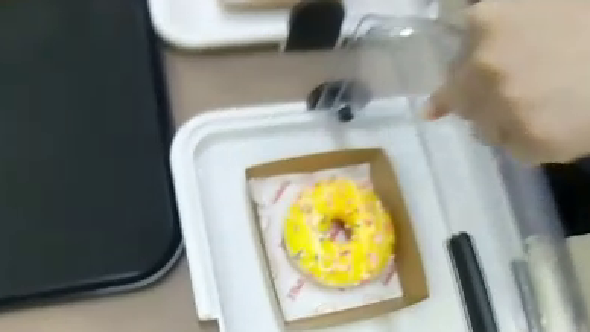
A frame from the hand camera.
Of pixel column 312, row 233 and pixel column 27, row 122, pixel column 312, row 233 is higher.
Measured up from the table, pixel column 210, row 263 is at 0.022 m.
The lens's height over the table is 0.453 m.
